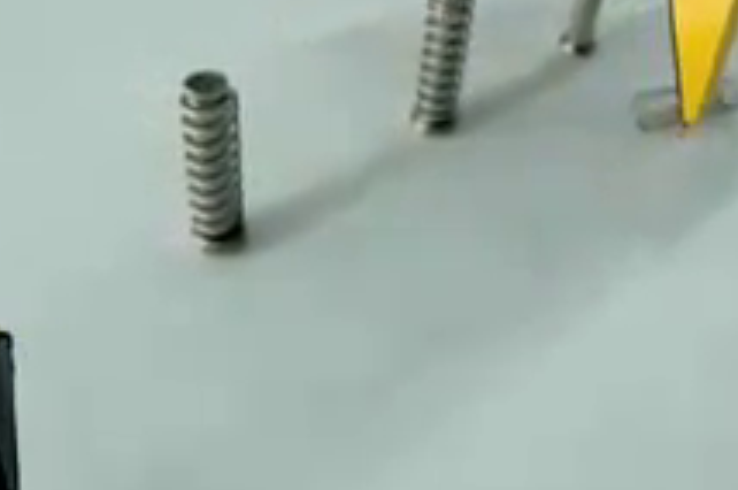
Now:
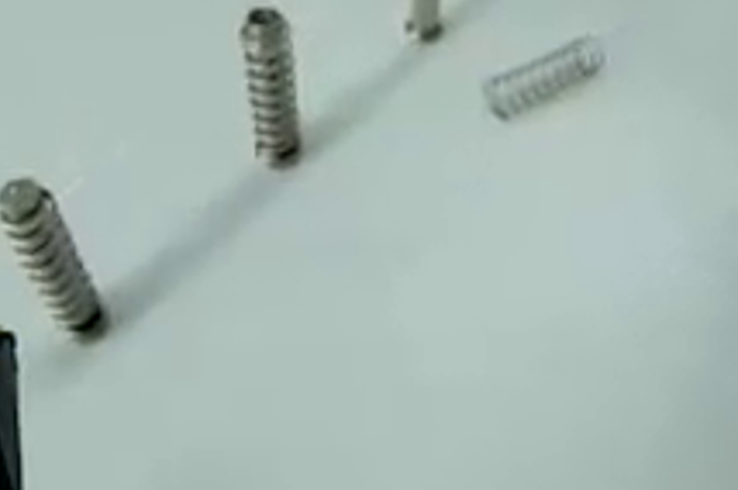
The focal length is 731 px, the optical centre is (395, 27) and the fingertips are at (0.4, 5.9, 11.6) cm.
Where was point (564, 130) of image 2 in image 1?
[697, 155]
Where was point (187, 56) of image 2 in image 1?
[327, 33]
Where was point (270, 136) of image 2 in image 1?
[432, 103]
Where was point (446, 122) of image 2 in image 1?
[590, 127]
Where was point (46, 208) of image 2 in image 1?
[228, 104]
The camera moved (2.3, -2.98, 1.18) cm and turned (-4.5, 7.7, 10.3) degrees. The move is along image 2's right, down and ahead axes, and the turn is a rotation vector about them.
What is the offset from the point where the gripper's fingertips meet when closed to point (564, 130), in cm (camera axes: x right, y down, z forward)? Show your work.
Same point in image 1: (697, 155)
Lens distortion: noticeable, but triangulation still works here
With the camera's turn undone = (697, 155) rotated by (4.5, -7.7, -10.3) degrees = (598, 48)
Parallax in y = 48 - 130 = -82 px
Pixels from centre = 48 - 27 = 21 px
Depth = (focal length * move down - pixels from centre * move ahead) / parallax = (731 * (-2.98) - 21 * 1.18) / (-82) = (-2178.38 - 24.78) / (-82) = -2203.16 / (-82) = 26.9 cm
Right of the camera ~ 6.3 cm
Down from the camera ~ 3.9 cm
From the fingertips = (right, down, depth) - fingertips = (6.3, 3.9, 26.9) - (0.4, 5.9, 11.6) = (5.9, -2.0, 15.3) cm
Would closing now pinch that exact spot? no
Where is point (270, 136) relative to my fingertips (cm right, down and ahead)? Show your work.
Same point in image 1: (432, 103)
Lens distortion: small
With the camera's turn undone = (432, 103) rotated by (4.5, -7.7, -10.3) degrees = (342, 47)
Parallax in y = 47 - 136 = -89 px
Pixels from centre = 47 - 27 = 20 px
Depth = (focal length * move down - pixels from centre * move ahead) / parallax = (731 * (-2.98) - 20 * 1.18) / (-89) = (-2178.38 - 23.6) / (-89) = -2201.98 / (-89) = 24.7 cm
Right of the camera = (x - centre x) * depth / focal length = (270 - 395) * 24.7 / 731 = -4.2 cm
Down from the camera = (y - centre y) * depth / focal length = (136 - 27) * 24.7 / 731 = 3.7 cm
From the fingertips = (right, down, depth) - fingertips = (-4.2, 3.7, 24.7) - (0.4, 5.9, 11.6) = (-4.6, -2.2, 13.1) cm
Would closing now pinch that exact spot? no
